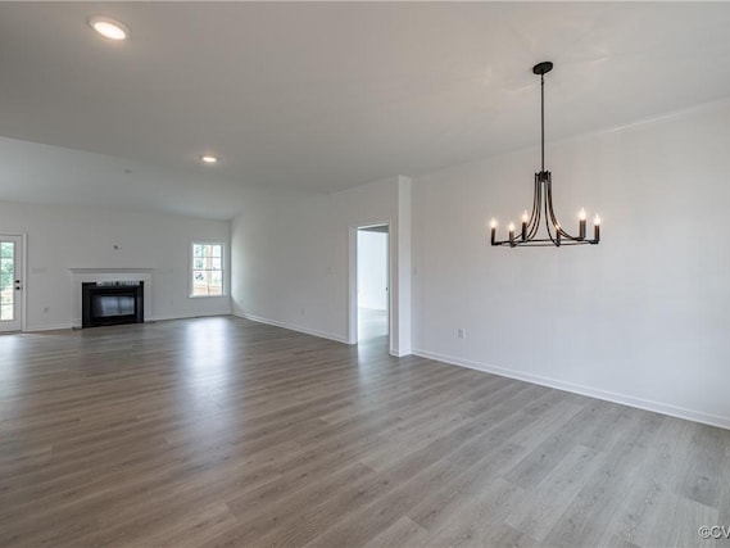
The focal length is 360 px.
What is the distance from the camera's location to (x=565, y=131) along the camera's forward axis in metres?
3.53

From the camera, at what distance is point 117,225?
824cm

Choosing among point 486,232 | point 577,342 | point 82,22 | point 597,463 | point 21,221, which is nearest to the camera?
point 82,22

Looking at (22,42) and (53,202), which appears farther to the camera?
(53,202)

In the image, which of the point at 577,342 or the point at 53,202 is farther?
the point at 53,202

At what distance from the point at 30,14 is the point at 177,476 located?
2704 millimetres

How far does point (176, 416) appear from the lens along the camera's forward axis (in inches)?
126

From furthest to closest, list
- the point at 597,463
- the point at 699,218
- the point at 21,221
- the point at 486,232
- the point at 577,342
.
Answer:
the point at 21,221
the point at 486,232
the point at 577,342
the point at 699,218
the point at 597,463

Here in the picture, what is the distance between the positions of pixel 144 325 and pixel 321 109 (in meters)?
7.22

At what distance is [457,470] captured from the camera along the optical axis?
2362 millimetres

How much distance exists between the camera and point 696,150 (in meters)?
3.03

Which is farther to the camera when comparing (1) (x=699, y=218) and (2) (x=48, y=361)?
(2) (x=48, y=361)

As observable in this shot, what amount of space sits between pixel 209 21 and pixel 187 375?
379 centimetres

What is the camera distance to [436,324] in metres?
5.08

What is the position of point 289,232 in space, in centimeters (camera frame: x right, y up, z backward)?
(-159, 86, -765)

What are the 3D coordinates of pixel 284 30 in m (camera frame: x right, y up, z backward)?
(-0.45, 1.36, -2.03)

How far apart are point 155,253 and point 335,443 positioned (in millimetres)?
7893

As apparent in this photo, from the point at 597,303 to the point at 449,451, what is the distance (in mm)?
2194

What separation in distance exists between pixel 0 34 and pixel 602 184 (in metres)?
4.63

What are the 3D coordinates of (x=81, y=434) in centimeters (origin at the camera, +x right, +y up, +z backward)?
(-222, -126, -287)

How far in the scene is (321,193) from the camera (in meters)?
6.49

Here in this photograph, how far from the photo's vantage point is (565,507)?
200cm

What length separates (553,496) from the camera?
82.6 inches
